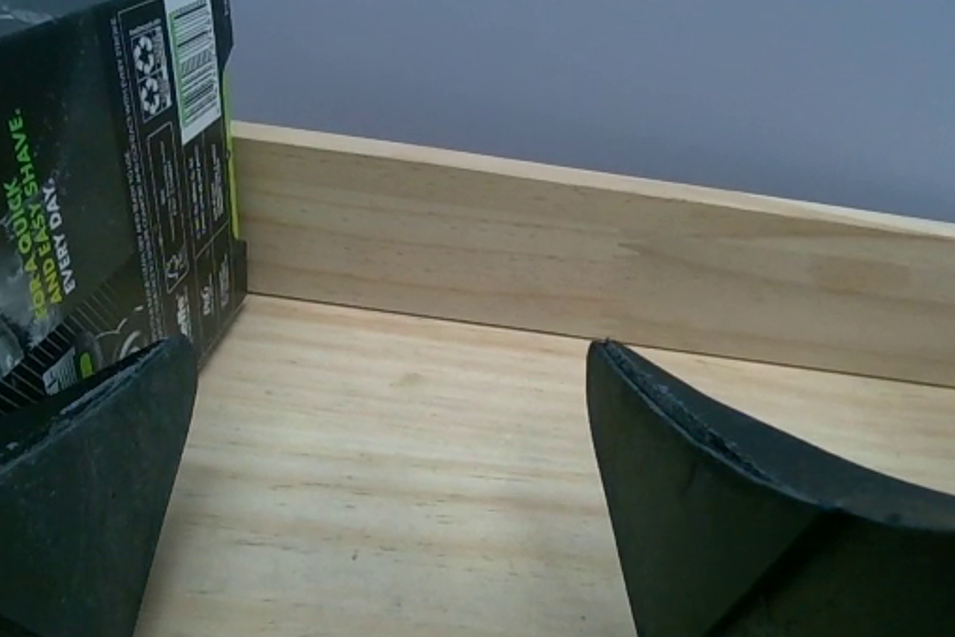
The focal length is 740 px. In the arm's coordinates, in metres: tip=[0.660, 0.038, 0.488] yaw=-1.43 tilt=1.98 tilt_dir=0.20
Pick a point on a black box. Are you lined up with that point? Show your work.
Black box: at (29, 173)
Where the gripper would land if lowered vertically: (372, 488)
Offset right in the picture ≈ -0.062 m
Offset up in the picture ≈ -0.015 m, ignoring height (the point only appears above the landing spot because of the viewpoint)
Picture right, in the arm's axes = (cos(yaw), sin(yaw)) = (cos(-1.43), sin(-1.43)) = (0.140, -0.990)
Picture up, in the arm's axes = (-sin(yaw), cos(yaw)) = (0.990, 0.140)
Move = offset right × picture right + offset up × picture up = -0.062 × (0.140, -0.990) + (-0.015) × (0.990, 0.140) = (-0.024, 0.059) m
Target = tip + move = (0.660, 0.038) + (-0.024, 0.059) = (0.636, 0.097) m
Length of the move = √((-0.024)² + 0.059²) = 0.064 m
Lined up (within 0.02 m)? 0.064 ≥ 0.02, so no
